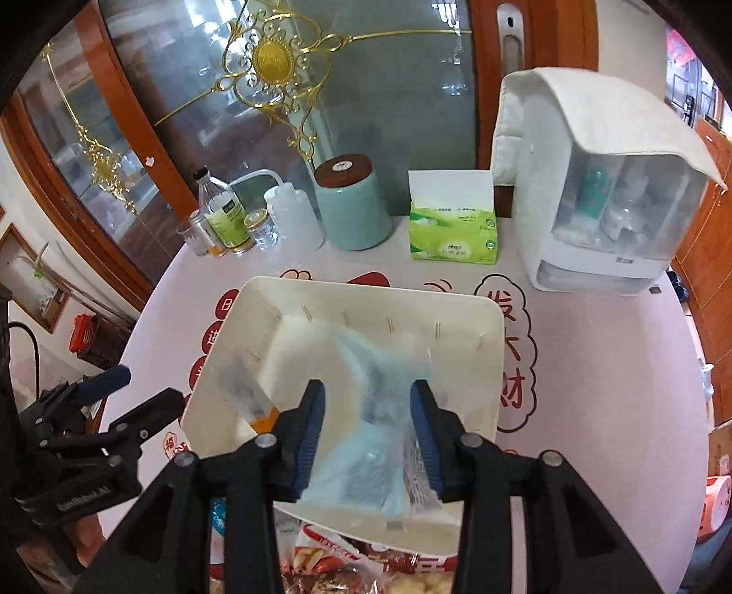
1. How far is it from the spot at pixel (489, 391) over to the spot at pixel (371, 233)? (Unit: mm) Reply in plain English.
292 mm or so.
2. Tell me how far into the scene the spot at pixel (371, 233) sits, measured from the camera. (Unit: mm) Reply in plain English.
It's 422 mm away.
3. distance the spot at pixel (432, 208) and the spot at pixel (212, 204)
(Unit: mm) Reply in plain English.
Best guess: 385 mm.
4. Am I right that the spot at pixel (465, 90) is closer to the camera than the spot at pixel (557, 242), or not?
no
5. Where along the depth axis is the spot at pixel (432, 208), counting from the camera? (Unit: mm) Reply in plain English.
It's about 372 mm away.
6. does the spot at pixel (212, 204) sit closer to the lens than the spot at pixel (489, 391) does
no
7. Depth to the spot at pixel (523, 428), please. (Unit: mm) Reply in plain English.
Its depth is about 259 mm.
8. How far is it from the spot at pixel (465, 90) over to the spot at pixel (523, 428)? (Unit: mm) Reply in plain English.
It's about 458 mm.
